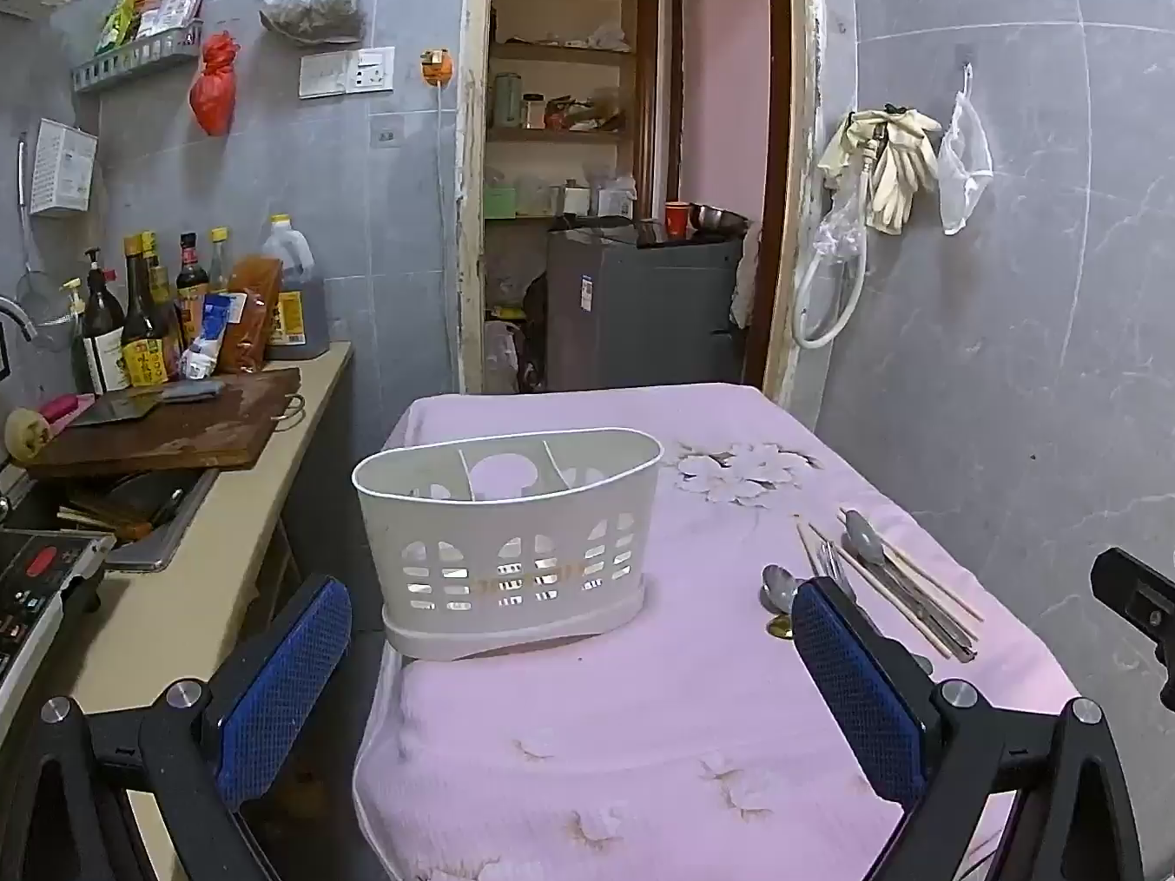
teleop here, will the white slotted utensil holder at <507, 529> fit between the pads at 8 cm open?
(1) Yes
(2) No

2

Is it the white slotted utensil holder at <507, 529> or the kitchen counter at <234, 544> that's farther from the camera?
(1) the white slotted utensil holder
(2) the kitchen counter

2

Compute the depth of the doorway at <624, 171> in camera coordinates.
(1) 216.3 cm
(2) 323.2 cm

1

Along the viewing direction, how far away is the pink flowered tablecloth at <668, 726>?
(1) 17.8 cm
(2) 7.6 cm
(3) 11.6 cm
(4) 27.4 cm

4

